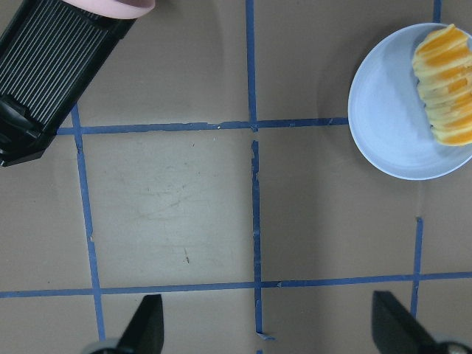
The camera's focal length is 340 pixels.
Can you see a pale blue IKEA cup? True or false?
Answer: false
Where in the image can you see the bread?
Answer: (446,84)
